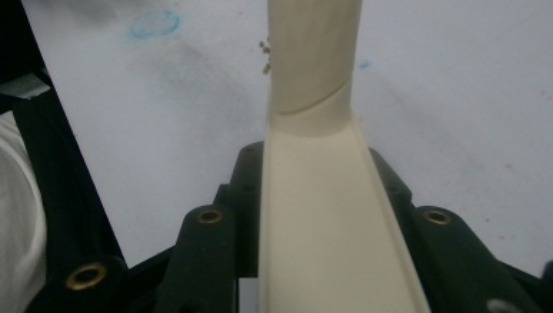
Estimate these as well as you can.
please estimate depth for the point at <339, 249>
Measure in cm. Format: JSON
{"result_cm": 6.9}
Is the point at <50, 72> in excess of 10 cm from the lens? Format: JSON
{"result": true}
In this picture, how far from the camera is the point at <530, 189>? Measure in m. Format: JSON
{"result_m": 0.194}
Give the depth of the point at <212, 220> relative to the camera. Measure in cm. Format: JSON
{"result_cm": 7.1}
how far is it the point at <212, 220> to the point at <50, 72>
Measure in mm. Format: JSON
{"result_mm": 299}
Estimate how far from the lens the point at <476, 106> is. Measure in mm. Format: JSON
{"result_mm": 233}
